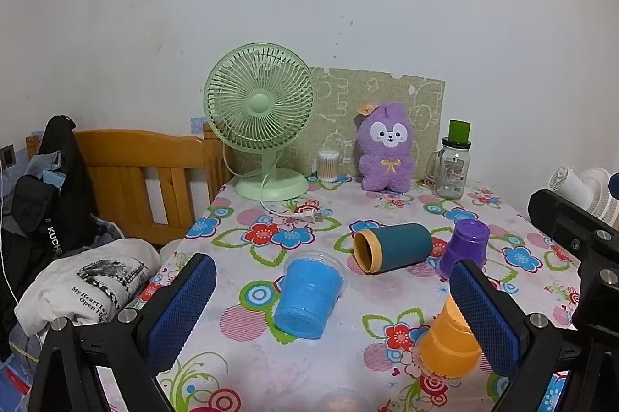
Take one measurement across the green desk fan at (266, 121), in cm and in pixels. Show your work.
Actual size ≈ 19.7 cm
Edge pixels: (208, 121), (308, 121)
Size in pixels = 308 - 208 = 100 px
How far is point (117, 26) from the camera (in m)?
0.579
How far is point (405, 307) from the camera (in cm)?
31.5
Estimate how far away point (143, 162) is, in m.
0.687
